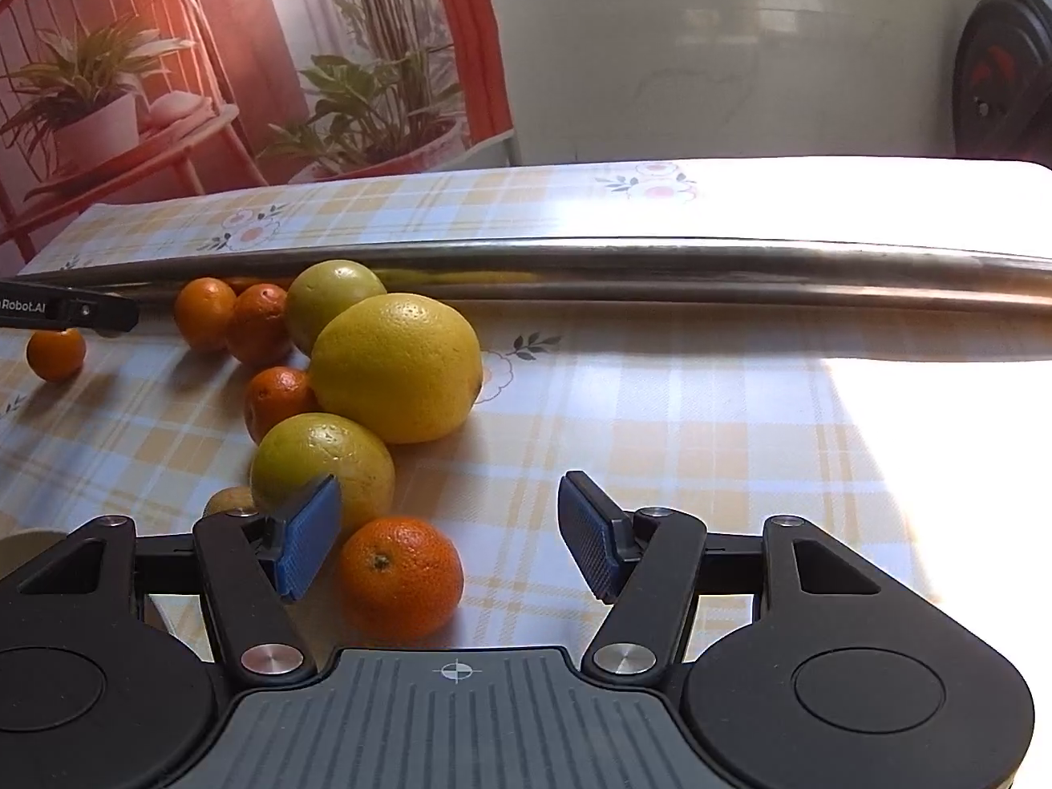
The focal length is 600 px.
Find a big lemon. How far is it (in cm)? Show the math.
Pixel: (398, 363)
Edges: (327, 325), (472, 403)
Apparent span = sqrt((472 - 327)**2 + (403 - 325)**2) = 165 px
True span ~ 5.8 cm
Depth = focal length * true span / apparent span = 600 * 5.8 / 165 = 21.1 cm
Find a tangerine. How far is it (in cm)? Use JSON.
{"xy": [398, 569], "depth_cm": 15.7}
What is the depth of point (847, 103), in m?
1.04
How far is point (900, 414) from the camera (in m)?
0.18
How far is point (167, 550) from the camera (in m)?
0.08
